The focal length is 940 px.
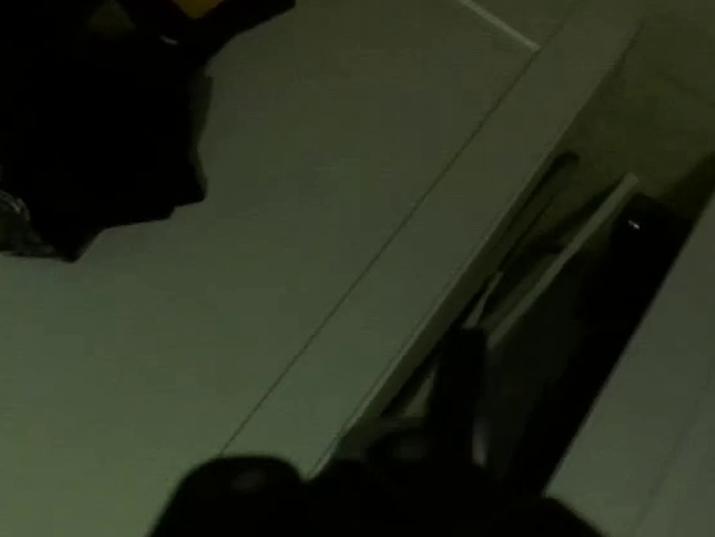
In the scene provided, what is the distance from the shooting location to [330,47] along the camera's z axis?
3.985 ft

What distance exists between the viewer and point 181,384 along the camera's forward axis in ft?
3.53

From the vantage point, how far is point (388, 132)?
119.9 cm

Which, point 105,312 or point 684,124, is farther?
point 684,124

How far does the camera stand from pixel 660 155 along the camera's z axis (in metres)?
1.48

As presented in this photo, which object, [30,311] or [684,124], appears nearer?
[30,311]

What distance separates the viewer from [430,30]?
4.090 ft

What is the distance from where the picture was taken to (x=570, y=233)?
5.596 ft

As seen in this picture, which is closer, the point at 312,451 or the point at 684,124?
the point at 312,451

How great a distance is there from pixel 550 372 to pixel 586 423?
20.07 inches

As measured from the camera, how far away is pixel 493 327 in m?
1.66

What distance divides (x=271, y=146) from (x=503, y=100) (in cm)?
31.1

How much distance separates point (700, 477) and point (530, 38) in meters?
0.62

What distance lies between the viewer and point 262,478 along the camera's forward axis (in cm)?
11.5

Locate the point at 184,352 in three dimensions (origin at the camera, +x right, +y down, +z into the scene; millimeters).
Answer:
(-185, 92, 1085)

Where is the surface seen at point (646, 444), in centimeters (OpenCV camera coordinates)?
(35.6, 21.9, 111.9)

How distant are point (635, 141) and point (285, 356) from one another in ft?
2.40

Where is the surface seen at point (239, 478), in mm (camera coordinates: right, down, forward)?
(-13, 25, 114)

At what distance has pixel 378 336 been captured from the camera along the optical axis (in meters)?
1.13

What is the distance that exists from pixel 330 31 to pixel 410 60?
4.22 inches

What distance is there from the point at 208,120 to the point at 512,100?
0.39 m
